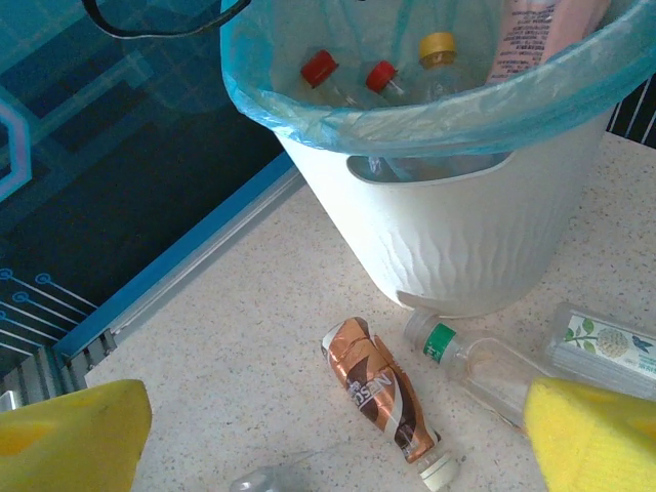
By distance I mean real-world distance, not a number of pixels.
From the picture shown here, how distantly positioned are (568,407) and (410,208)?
7.23 inches

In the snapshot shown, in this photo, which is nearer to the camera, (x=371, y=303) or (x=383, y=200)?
(x=383, y=200)

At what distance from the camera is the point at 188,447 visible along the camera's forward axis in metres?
0.443

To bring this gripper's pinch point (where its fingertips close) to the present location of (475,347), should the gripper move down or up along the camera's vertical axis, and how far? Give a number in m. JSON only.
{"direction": "down", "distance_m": 0.053}

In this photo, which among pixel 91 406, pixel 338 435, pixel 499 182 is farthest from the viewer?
pixel 338 435

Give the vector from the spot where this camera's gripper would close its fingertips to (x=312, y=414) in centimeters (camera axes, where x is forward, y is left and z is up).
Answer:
(32.7, 2.0, -13.8)

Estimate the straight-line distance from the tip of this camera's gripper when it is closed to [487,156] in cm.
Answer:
16.8

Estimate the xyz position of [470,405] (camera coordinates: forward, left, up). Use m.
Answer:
(0.379, -0.134, -0.148)

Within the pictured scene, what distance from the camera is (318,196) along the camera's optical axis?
1.081ft

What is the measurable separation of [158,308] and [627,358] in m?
0.546

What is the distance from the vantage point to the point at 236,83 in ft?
0.714

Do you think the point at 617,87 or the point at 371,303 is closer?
the point at 617,87

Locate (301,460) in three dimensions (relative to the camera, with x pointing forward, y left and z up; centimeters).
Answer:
(39.9, 2.8, -21.1)

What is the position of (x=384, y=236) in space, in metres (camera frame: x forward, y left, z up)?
(0.301, -0.041, 0.010)

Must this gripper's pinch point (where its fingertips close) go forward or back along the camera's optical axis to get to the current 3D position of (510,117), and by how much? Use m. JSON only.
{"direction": "forward", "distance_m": 0.081}

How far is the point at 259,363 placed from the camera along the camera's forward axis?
0.470 m

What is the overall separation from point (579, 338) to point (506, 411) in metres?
0.085

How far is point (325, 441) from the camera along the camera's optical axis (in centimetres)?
40.2

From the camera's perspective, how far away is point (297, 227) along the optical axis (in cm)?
56.2

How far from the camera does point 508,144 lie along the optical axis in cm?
18.3

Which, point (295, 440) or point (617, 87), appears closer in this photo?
point (617, 87)

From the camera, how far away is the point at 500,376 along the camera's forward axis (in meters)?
0.340

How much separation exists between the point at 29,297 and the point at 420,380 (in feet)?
1.733

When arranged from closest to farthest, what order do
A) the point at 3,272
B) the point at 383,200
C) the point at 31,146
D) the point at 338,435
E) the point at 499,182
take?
the point at 499,182, the point at 383,200, the point at 338,435, the point at 31,146, the point at 3,272

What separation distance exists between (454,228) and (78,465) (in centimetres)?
24.0

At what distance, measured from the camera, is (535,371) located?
33.2 cm

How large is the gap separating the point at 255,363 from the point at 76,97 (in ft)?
1.204
